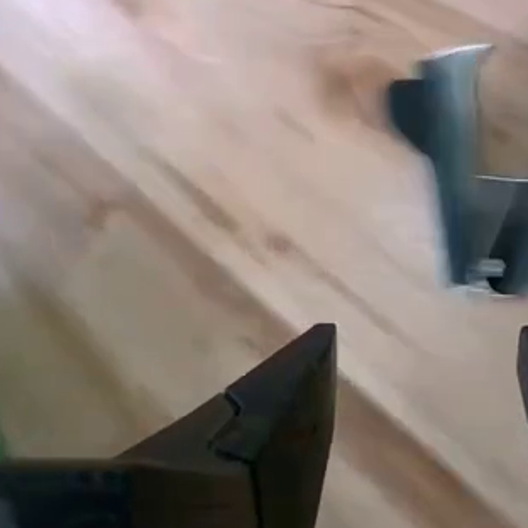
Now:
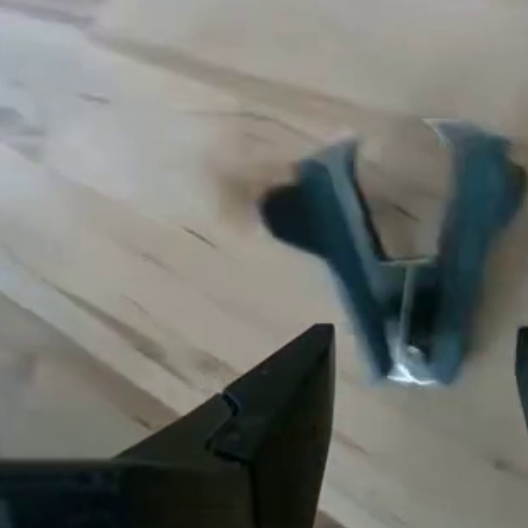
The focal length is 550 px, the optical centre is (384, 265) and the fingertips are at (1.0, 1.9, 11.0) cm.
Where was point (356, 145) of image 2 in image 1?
[486, 51]
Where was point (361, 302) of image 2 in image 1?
[448, 211]
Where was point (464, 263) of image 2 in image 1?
out of view
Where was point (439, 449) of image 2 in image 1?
[498, 360]
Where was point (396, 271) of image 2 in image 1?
[496, 183]
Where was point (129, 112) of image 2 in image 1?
out of view
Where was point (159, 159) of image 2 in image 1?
[259, 38]
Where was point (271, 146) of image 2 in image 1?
[375, 43]
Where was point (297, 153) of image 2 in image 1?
[402, 54]
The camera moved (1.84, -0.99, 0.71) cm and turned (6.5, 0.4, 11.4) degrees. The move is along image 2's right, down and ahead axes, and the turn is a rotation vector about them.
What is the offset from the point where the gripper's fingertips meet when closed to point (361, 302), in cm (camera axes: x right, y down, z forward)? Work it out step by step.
In image 1: (448, 211)
Lens distortion: small
Without the rotation = (448, 211) rotated by (-6.5, -0.4, -11.4) degrees = (438, 262)
Parallax in x = 438 − 361 = 77 px
Pixels from centre = 438 − 384 = 54 px
Depth = (focal length × move right − pixels from centre × move ahead) ÷ parallax = (550 × 1.84 − 54 × 0.71) ÷ 77 = (1012 − 38.34) ÷ 77 = 973.66 ÷ 77 = 12.6 cm
Right of the camera = (x − centre x) × depth ÷ focal length = (361 − 384) × 12.6 ÷ 550 = -0.5 cm
Down from the camera = (y − centre y) × depth ÷ focal length = (302 − 265) × 12.6 ÷ 550 = 0.8 cm
From the fingertips = (right, down, depth) − fingertips = (-0.5, 0.8, 12.6) − (1.0, 1.9, 11.0) = (-1.5, -1.1, 1.6) cm
Would closing now pinch that exact spot? no
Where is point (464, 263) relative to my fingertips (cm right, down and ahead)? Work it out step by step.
In image 1: out of view, so can't triangulate
Depth ≈ 12.1 cm
Right of the camera = (x − centre x) × depth ÷ focal length = (464 − 384) × 12.1 ÷ 550 = 1.8 cm
Down from the camera = (y − centre y) × depth ÷ focal length = (263 − 265) × 12.1 ÷ 550 = 0.0 cm
From the fingertips = (right, down, depth) − fingertips = (1.8, 0.0, 12.1) − (1.0, 1.9, 11.0) = (0.8, -1.9, 1.1) cm
Would closing now pinch that exact spot? no
